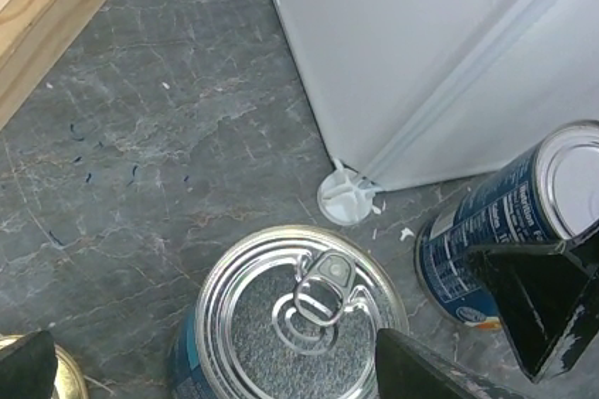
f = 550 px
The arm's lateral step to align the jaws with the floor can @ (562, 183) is 16.5 centimeters right.
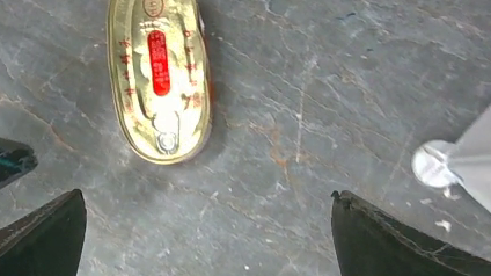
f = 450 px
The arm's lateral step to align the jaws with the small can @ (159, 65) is 3.6 centimeters left.
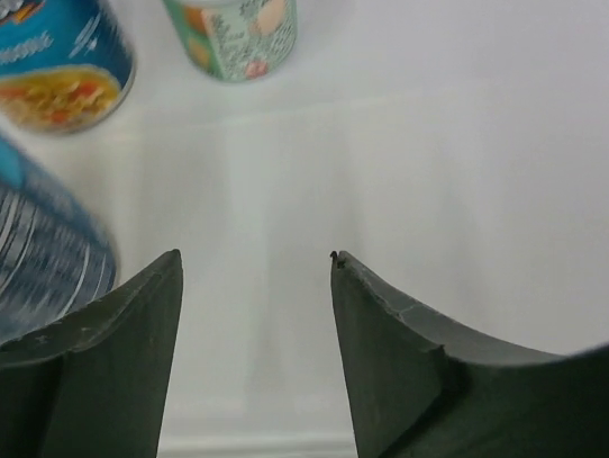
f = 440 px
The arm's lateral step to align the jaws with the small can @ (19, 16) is 9.3 centimeters left.
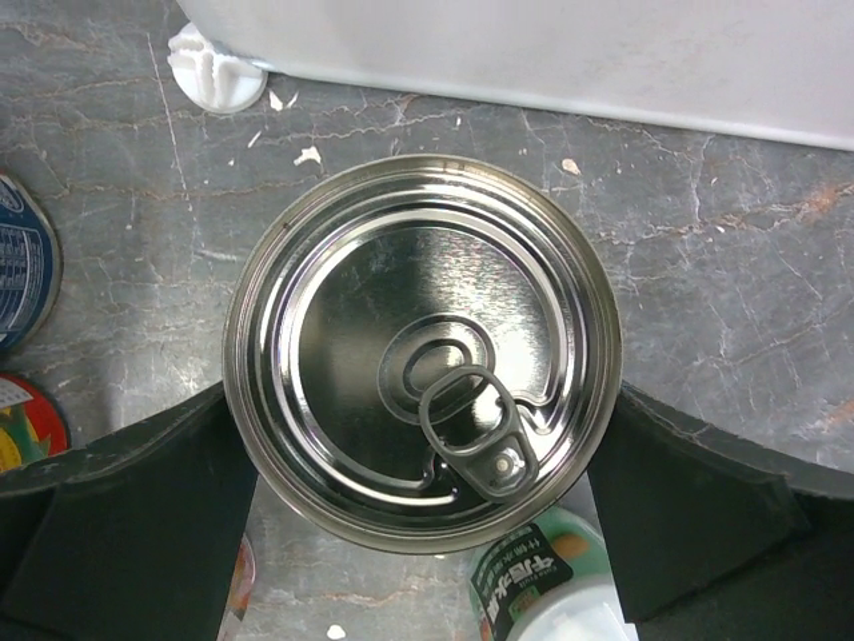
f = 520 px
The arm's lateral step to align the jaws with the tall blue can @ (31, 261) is 14.1 centimeters left.
